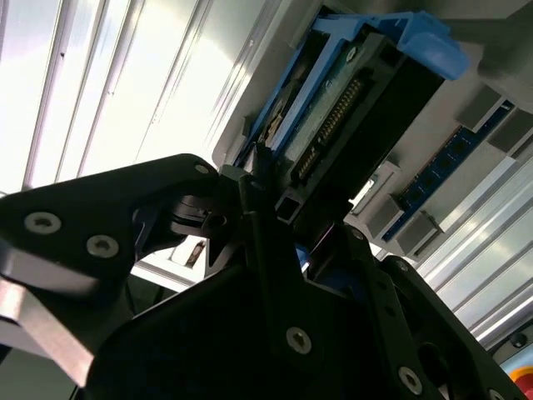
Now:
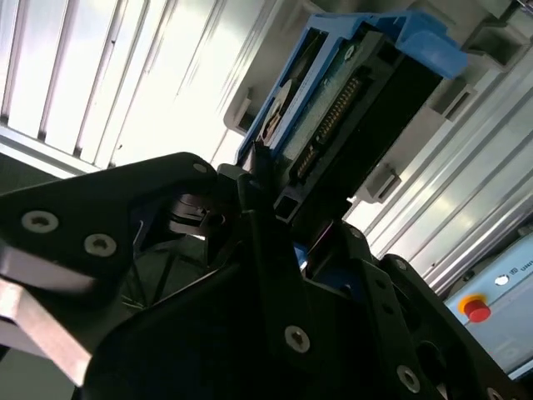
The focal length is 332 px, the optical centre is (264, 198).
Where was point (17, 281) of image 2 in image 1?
on the gripper
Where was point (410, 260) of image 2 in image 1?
hidden
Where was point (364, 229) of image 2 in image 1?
hidden
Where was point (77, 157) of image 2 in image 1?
hidden
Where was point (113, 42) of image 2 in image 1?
[63, 54]
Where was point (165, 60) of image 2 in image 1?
[134, 76]
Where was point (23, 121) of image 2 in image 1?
out of view
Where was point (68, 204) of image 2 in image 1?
on the gripper
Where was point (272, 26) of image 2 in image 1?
[279, 31]
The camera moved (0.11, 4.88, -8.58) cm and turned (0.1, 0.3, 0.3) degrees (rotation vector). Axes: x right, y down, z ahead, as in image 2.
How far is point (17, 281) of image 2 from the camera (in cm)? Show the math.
Same point in image 1: it moves with the camera, so can't triangulate
Depth: about 6.2 cm
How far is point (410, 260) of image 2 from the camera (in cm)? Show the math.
Same point in image 1: hidden, so can't triangulate
Depth: about 45.7 cm
